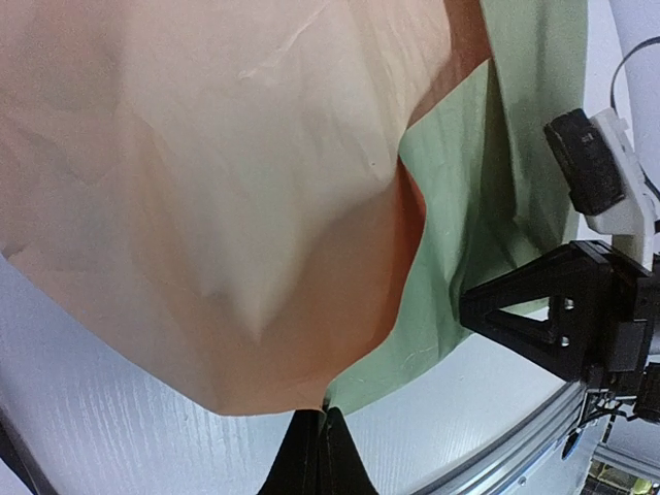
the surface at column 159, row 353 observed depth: 4.8 in.
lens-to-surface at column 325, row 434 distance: 3.0 in.
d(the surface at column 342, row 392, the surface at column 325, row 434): 3.7 in.
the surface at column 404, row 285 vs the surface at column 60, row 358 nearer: The surface at column 60, row 358.
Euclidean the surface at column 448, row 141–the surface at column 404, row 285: 3.3 in.
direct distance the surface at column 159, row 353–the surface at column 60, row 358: 1.6 in.
